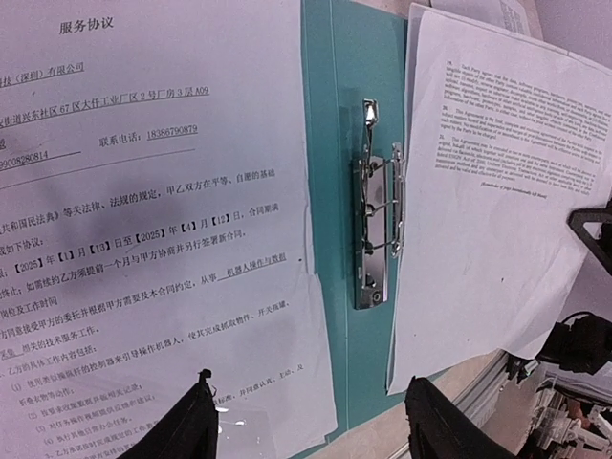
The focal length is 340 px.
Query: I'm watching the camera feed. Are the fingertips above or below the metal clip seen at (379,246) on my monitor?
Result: below
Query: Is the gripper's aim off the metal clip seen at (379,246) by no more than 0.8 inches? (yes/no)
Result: no
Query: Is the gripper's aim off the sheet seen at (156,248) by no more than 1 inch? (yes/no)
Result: no
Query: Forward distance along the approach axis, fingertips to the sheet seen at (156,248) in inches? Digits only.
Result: 2.3
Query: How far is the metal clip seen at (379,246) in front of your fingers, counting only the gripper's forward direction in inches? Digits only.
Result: 4.7
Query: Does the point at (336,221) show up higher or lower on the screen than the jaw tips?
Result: higher
